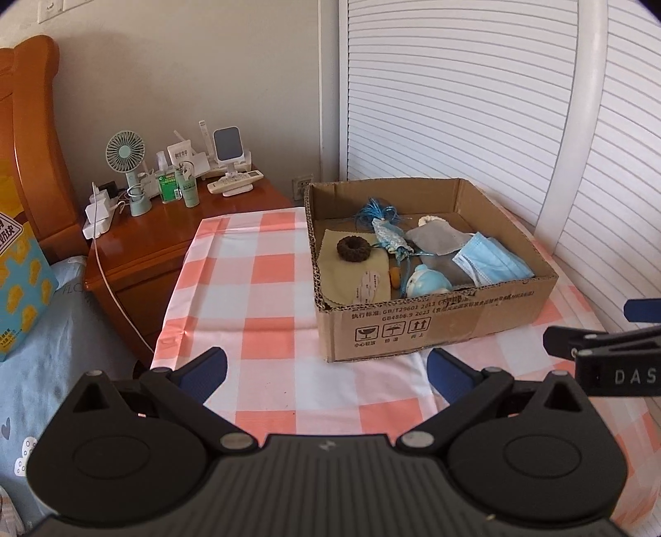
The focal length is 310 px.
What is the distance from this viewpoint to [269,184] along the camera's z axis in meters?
0.732

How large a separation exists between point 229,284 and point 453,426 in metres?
0.352

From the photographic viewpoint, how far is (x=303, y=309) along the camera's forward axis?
1.142ft

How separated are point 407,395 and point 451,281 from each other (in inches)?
5.36

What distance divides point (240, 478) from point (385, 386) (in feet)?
0.805

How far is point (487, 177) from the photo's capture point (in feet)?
1.830

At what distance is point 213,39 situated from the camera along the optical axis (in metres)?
0.636

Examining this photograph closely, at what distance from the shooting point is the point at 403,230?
0.439 metres

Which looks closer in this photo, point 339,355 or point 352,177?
point 339,355

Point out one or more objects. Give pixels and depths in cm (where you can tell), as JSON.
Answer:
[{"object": "grey lace pouch", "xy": [438, 239]}, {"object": "cardboard box", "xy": [433, 326], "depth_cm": 27.2}, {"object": "wooden nightstand", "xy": [174, 231], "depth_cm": 58.4}, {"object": "blue plush", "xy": [425, 281], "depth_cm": 29.1}, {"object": "yellow cloth", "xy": [351, 276], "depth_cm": 35.2}, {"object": "brown scrunchie", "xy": [353, 249], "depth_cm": 36.7}]

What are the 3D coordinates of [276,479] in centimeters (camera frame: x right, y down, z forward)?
(-0.9, 3.8, 4.8)

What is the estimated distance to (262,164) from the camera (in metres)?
0.977

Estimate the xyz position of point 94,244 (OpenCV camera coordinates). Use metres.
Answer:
(-0.536, -0.076, 0.561)

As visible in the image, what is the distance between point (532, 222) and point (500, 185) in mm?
101

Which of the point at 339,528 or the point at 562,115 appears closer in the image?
the point at 339,528

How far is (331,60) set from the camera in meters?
0.821

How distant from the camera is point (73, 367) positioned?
1.232ft
